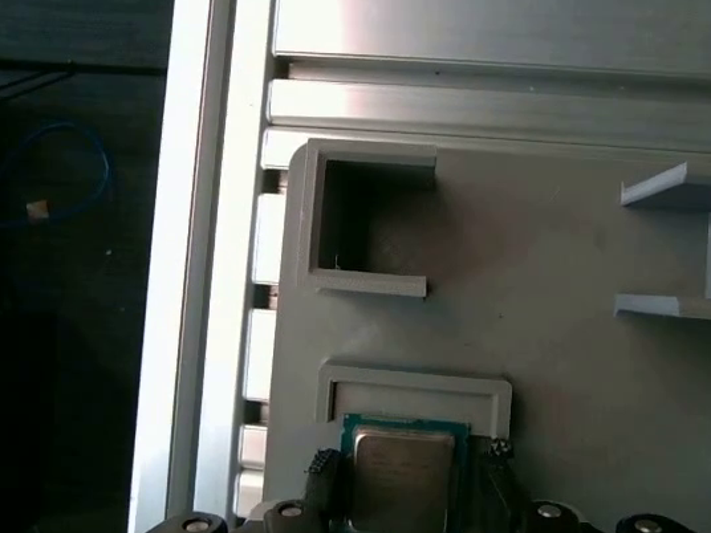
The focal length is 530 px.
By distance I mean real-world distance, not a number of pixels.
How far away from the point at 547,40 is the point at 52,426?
1217 mm

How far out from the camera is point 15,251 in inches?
43.81

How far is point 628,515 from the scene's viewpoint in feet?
0.525

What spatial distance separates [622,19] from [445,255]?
0.325 feet

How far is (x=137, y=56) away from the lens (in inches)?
42.94

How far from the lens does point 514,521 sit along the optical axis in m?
0.114

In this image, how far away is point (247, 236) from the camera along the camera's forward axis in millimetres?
183

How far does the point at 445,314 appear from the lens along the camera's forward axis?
16.8cm

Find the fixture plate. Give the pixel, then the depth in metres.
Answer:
(552, 309), 0.164 metres

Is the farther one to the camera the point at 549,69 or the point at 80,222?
the point at 80,222

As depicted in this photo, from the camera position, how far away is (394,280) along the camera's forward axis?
0.430 feet

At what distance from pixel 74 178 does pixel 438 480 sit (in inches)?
45.32

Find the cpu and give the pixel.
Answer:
(402, 477)

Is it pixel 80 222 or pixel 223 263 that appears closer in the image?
pixel 223 263

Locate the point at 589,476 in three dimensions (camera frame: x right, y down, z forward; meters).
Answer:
(0.074, 0.066, 0.161)

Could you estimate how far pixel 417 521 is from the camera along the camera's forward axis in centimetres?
15.2

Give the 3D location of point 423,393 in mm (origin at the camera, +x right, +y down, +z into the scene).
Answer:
(21, 38, 159)

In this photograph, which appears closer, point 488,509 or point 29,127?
point 488,509

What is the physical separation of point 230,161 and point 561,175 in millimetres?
112
